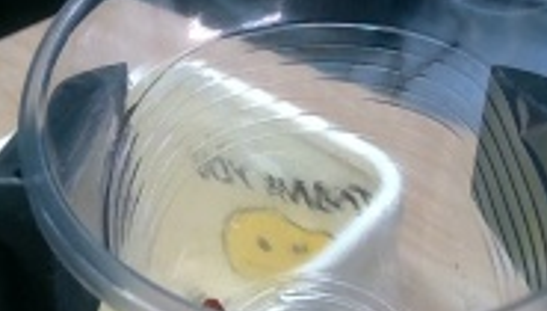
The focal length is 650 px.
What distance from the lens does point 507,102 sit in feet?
0.38

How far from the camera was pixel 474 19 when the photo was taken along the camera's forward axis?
124mm

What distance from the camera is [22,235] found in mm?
76

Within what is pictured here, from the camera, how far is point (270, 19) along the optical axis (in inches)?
5.76

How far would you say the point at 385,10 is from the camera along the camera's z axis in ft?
0.47

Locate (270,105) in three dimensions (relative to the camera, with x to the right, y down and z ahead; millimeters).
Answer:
(-1, -13, 161)

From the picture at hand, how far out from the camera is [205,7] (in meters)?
0.13

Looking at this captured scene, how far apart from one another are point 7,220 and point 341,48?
0.10m

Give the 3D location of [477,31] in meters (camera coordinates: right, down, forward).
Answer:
(0.039, -0.024, 0.124)

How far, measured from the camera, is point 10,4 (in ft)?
4.08

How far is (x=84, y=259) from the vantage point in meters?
0.07

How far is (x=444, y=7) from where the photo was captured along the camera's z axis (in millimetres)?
130

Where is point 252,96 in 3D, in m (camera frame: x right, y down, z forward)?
(-0.005, -0.015, 0.158)
